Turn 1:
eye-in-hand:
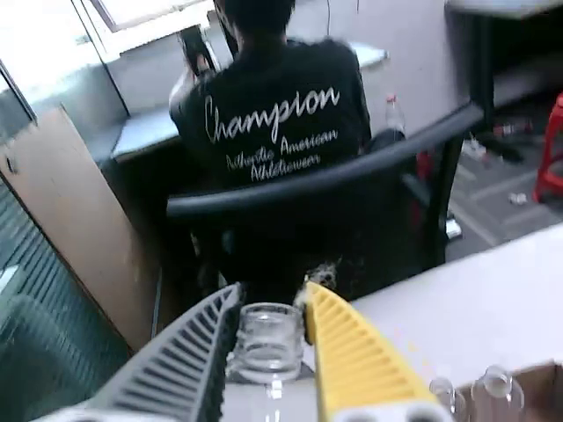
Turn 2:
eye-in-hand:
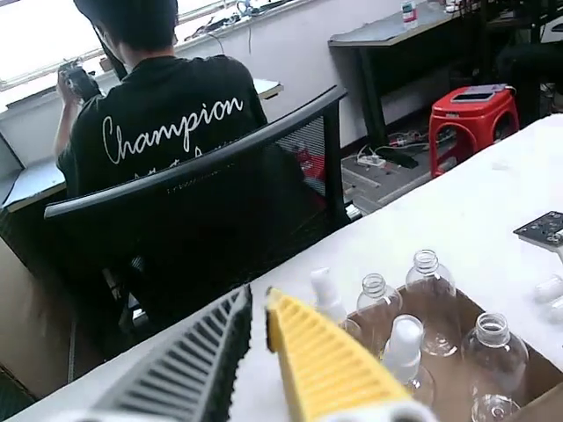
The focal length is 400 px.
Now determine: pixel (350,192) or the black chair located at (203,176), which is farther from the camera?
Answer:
Pixel (350,192).
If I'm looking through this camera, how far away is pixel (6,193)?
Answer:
1.53 meters.
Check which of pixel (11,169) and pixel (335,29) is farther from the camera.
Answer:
Pixel (335,29).
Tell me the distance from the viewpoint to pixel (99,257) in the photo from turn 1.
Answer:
1.16 meters.
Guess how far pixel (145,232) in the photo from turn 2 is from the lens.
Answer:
0.60 meters.
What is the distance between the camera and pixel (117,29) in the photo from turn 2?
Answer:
0.71 meters.
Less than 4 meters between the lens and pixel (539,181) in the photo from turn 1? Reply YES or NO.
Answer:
YES.
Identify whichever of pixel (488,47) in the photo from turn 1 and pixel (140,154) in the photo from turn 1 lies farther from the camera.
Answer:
Pixel (488,47) in the photo from turn 1.
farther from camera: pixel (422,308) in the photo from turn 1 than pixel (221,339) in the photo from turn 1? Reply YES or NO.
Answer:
YES.
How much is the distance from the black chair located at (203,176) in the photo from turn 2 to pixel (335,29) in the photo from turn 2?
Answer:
1.92 meters.
